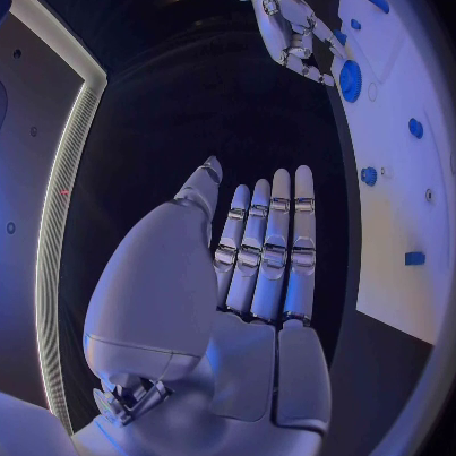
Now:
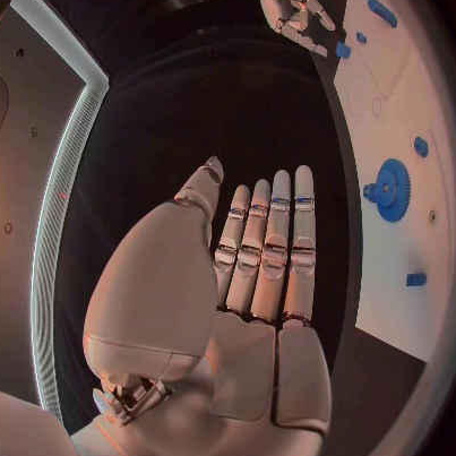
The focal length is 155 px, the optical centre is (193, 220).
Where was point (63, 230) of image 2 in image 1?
[66, 227]
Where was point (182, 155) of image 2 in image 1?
[182, 149]
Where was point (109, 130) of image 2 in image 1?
[108, 127]
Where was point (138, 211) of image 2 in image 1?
[140, 205]
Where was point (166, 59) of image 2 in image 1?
[165, 53]
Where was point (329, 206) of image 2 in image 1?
[328, 198]
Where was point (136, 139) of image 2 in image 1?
[136, 135]
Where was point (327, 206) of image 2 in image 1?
[326, 198]
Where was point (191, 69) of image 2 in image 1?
[190, 63]
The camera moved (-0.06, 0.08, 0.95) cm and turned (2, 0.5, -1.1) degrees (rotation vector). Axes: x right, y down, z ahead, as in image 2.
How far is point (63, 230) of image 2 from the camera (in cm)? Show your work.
Same point in image 1: (66, 227)
Lens distortion: too large to triangulate
Depth by eye ≈ 100.5 cm
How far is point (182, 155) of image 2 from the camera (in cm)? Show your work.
Same point in image 1: (182, 149)
Lens distortion: too large to triangulate
Depth by eye ≈ 64.3 cm
